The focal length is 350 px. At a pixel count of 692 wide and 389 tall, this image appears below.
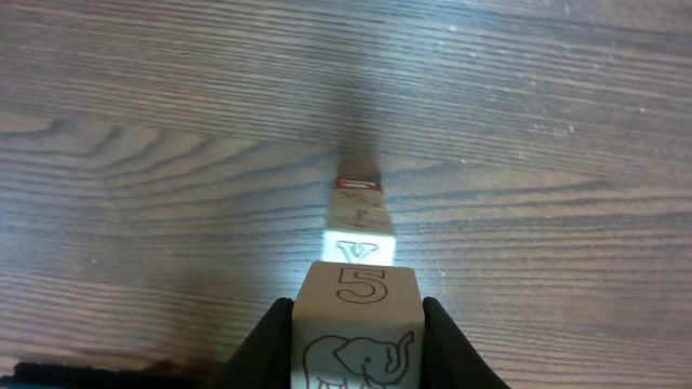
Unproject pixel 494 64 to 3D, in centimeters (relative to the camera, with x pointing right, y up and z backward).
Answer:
(8.8, 7.8, -20.9)

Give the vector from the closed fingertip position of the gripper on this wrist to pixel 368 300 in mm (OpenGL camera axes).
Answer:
(6, 7, 7)

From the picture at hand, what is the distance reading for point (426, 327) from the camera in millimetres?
78

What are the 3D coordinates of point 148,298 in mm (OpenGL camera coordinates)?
(-151, -79, -264)

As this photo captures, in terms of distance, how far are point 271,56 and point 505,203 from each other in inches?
6.98

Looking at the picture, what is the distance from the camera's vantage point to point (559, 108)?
21.6 centimetres

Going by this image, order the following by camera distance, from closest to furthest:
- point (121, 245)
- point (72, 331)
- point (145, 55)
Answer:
point (145, 55) < point (121, 245) < point (72, 331)

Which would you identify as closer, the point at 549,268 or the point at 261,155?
the point at 261,155

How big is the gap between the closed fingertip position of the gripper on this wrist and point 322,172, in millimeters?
145

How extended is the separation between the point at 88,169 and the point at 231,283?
4.88 inches

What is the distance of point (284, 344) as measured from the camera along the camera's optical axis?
7.6 centimetres

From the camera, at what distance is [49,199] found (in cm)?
24.0

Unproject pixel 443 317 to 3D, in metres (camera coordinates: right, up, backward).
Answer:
(0.022, -0.028, -0.080)

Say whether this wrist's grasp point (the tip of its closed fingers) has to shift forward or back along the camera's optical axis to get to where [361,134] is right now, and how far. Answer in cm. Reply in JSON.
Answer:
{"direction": "forward", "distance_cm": 12.8}

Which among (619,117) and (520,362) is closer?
(619,117)

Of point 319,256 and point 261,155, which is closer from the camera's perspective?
point 261,155

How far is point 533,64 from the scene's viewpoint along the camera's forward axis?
208 mm

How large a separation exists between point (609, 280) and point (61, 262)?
401 millimetres

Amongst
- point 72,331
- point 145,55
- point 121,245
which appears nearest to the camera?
point 145,55

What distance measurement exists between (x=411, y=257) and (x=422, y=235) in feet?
0.06

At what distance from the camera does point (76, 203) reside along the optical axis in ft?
0.79

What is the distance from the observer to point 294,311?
0.08m

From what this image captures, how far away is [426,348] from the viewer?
7.7cm

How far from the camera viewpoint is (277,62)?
0.690 feet

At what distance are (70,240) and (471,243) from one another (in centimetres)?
28.6

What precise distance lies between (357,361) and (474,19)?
197 mm

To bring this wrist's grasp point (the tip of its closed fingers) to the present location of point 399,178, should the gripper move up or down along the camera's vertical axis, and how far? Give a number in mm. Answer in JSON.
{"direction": "up", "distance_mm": 44}
